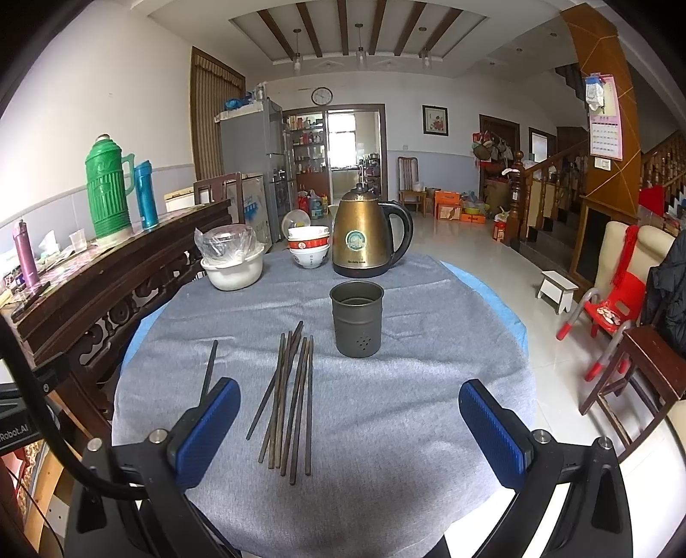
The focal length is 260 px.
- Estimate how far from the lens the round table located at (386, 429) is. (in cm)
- 29.6 cm
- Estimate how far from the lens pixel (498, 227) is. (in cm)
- 292.7 cm
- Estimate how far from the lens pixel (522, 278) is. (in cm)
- 201.5 cm
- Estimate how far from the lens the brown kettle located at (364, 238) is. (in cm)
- 63.4 cm
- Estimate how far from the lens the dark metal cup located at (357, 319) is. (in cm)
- 37.8 cm
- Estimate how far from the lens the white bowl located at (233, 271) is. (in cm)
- 61.8 cm
